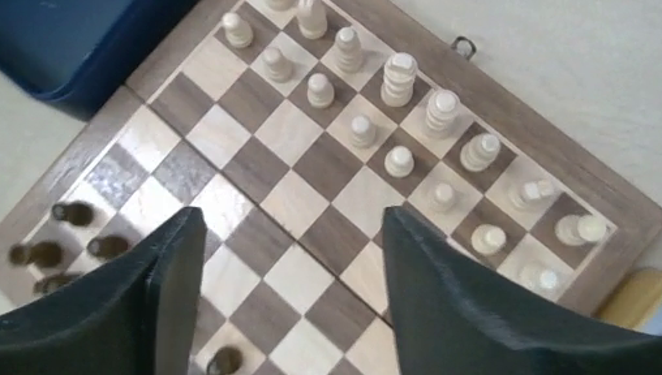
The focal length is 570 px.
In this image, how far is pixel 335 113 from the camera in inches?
13.07

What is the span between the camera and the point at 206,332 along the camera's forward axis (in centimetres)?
32.2

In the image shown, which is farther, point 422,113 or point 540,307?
point 422,113

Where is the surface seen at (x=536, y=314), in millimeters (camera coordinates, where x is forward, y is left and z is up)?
(81, -28, -18)

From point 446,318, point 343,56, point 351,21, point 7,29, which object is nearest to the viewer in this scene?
point 446,318

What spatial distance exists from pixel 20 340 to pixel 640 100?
0.37 metres

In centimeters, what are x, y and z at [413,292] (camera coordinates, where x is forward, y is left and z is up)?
(10.5, -1.5, -1.9)

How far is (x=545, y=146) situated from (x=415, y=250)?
0.773ft

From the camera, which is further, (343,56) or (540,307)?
(343,56)

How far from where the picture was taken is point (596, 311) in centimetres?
31.4

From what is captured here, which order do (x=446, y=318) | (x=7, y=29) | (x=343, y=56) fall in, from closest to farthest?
(x=446, y=318), (x=343, y=56), (x=7, y=29)

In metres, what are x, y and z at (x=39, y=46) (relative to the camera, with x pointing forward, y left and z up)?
(0.375, 0.202, 0.098)

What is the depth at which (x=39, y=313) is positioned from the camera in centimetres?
7.9

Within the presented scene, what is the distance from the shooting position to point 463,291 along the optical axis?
91 millimetres

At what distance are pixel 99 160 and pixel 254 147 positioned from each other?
97mm

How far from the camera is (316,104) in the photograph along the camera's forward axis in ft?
1.08

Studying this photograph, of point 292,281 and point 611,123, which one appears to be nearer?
point 292,281

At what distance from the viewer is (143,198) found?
0.33 m

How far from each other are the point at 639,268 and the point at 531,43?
0.15 meters

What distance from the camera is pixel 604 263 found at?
311 millimetres

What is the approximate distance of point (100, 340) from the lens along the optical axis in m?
0.07

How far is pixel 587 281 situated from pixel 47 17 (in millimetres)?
380

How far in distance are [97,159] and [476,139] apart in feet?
0.73
